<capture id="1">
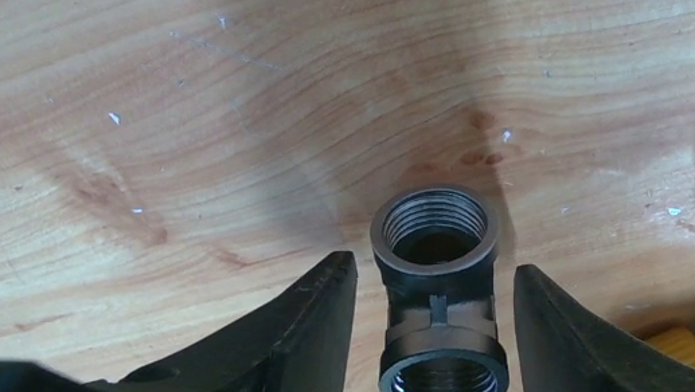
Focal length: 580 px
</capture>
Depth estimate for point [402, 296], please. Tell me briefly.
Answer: 114 mm.
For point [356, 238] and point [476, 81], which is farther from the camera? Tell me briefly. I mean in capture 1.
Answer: My answer is point [356, 238].
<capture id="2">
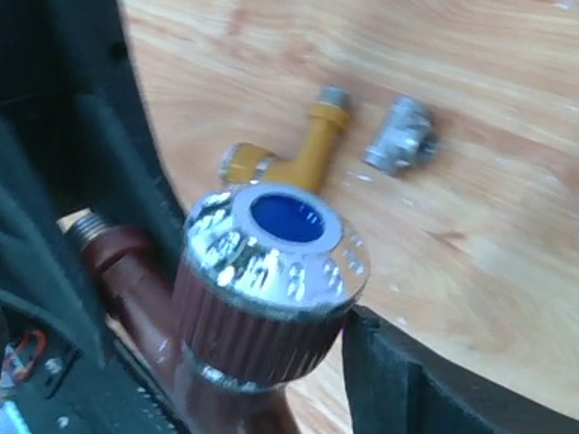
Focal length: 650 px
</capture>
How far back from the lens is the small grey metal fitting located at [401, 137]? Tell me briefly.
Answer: The depth is 407 mm.
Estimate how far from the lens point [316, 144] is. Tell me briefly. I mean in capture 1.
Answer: Close to 133 mm.
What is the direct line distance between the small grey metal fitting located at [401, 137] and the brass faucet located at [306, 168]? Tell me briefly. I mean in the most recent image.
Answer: Roughly 72 mm.
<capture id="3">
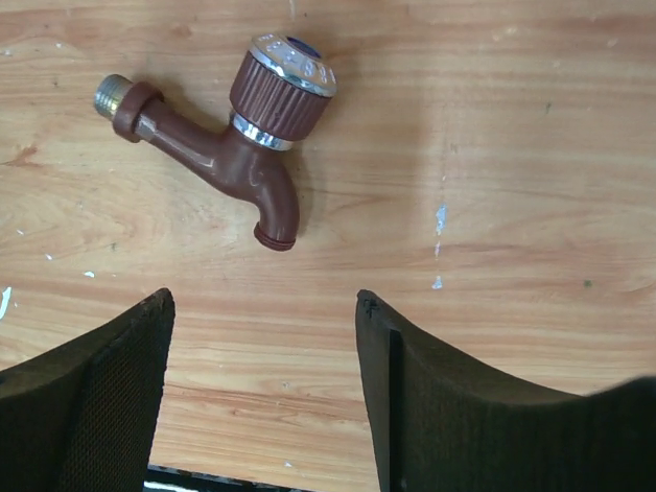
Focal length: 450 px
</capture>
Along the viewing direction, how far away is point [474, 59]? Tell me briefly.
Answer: Close to 188 mm.
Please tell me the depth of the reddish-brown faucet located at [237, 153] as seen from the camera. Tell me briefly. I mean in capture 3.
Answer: I'd say 183 mm.
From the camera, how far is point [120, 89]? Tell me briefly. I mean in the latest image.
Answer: Its depth is about 188 mm.
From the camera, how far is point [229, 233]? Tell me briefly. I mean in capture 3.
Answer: Roughly 226 mm from the viewpoint.
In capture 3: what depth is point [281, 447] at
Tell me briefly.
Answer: The camera is 269 mm from point [281, 447].
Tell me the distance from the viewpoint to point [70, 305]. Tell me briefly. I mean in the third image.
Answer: It's 253 mm away.
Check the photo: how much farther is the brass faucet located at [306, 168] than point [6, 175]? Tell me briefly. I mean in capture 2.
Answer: My estimate is 282 mm.
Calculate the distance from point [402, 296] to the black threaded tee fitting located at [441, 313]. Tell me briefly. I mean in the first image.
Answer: It's about 9 mm.
